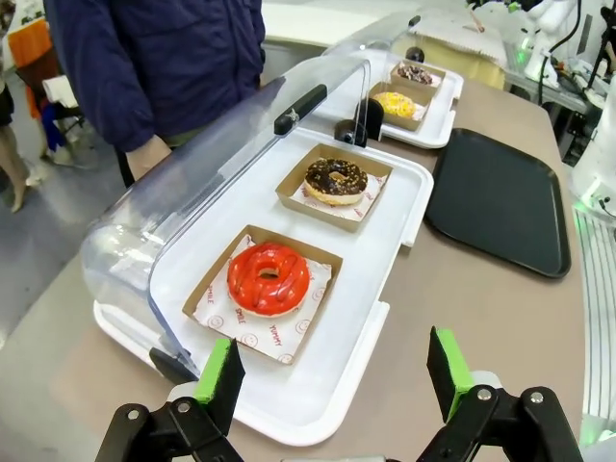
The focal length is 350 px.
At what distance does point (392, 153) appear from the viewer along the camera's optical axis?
621 millimetres

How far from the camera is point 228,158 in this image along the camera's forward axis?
0.905 feet

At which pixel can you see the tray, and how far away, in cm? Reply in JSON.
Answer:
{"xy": [500, 199], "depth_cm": 54.6}

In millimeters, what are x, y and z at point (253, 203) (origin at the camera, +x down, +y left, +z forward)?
(-48, 79, 503)

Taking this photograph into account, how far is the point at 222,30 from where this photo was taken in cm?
57.6

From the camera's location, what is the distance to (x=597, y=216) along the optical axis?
75.0 centimetres

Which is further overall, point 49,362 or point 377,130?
point 49,362

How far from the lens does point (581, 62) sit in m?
1.676

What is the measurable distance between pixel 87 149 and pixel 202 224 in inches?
87.93

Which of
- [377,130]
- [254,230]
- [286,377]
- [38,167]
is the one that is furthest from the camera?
[38,167]

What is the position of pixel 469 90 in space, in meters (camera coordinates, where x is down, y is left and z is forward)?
(-0.412, -0.458, 0.859)

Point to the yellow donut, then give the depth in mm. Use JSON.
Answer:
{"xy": [395, 105], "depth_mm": 679}

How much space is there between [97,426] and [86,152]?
2.366 meters

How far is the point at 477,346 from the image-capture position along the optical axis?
36.7 cm

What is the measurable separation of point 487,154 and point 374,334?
0.494 meters

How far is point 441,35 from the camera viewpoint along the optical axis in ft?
5.053

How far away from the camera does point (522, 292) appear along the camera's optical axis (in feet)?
1.371

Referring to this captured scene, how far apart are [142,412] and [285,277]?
298 millimetres

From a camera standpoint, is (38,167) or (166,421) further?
(38,167)

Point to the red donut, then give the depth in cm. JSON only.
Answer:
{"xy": [268, 277], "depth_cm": 39.7}
